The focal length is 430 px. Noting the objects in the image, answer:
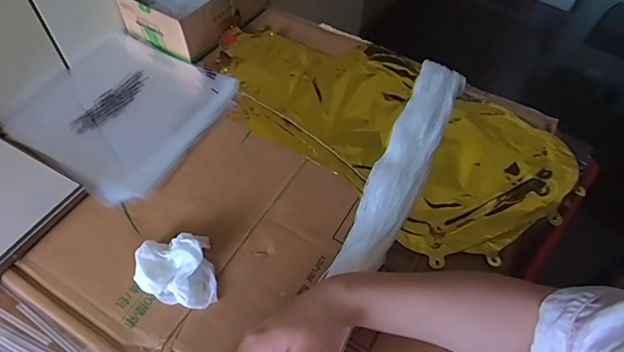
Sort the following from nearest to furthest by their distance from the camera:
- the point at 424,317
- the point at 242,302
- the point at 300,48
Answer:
the point at 424,317 < the point at 242,302 < the point at 300,48

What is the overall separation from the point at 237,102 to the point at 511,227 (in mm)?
367

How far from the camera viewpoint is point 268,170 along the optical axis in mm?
509

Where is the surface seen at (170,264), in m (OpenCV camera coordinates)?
(-0.137, 0.085, 0.419)

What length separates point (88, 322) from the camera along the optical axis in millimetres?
401

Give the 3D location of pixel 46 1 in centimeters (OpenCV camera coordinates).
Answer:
(-38.7, -25.3, 63.0)

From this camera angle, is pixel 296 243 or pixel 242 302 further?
pixel 296 243

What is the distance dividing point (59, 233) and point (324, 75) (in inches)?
14.86

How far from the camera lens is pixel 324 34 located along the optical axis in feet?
2.164

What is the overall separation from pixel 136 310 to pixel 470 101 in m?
0.489

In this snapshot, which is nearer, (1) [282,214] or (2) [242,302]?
(2) [242,302]

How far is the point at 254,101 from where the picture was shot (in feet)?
1.860

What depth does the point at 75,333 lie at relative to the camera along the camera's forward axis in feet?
1.296

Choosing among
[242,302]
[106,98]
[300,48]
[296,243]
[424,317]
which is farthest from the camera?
[300,48]

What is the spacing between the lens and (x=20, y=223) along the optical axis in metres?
0.445

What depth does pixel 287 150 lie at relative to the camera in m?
0.523

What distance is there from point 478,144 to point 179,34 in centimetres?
41.1

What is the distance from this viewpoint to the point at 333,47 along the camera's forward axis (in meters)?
0.641

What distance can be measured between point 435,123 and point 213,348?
0.365 metres

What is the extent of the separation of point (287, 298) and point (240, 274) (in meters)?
0.052

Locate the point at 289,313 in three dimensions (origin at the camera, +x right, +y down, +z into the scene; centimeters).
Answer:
(-1.7, 10.2, 32.1)

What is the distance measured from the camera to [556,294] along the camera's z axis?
0.375 meters

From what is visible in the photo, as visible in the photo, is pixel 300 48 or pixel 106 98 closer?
pixel 106 98
